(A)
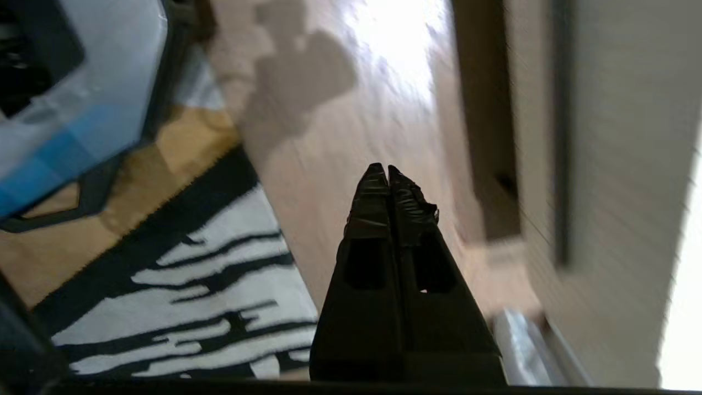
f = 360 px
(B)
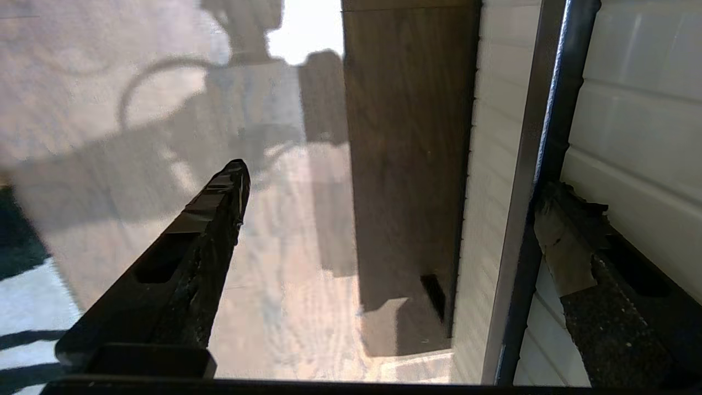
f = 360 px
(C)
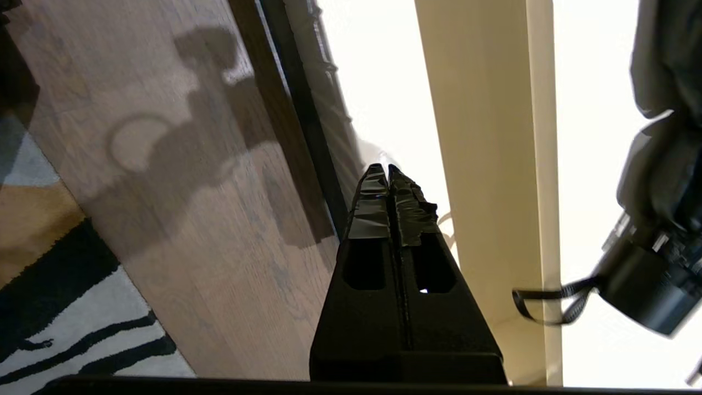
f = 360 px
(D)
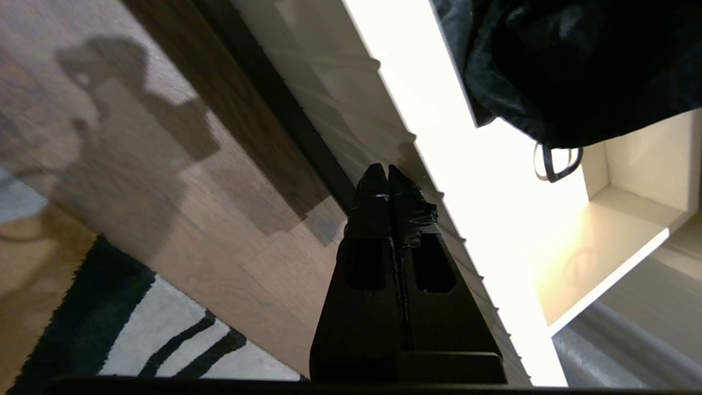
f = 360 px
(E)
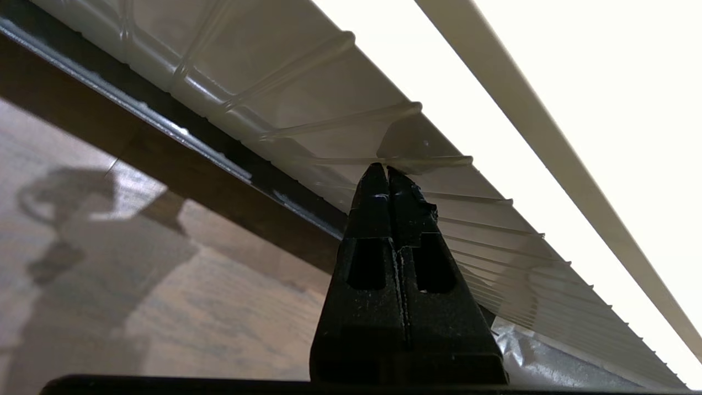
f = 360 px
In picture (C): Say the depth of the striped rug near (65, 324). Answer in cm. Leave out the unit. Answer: 59.6
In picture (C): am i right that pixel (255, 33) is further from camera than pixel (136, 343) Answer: no
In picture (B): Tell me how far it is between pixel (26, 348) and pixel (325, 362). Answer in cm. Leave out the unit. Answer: 39.5
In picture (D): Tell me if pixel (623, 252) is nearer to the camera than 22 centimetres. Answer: no
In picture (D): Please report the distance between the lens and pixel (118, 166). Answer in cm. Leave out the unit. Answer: 44.1
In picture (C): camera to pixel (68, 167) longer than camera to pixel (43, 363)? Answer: no
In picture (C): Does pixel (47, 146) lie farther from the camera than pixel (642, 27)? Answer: yes
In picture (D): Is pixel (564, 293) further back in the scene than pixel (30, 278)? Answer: no
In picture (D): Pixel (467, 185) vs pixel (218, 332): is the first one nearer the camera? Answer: yes
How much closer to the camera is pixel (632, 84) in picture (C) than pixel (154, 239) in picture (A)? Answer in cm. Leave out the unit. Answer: 58.5
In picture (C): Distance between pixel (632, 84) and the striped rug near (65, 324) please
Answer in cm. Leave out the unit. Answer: 79.4
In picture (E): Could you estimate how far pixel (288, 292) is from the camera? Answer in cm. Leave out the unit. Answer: 52.6
